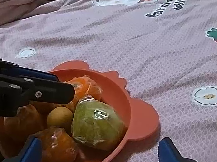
The distance from the camera to the oranges seen at (56, 150) is 148 millimetres.
The wrapped green fruit seen at (98, 124) is roughly 44 millimetres across.
The small yellow fruit seen at (58, 116) is at a depth of 182 millimetres.
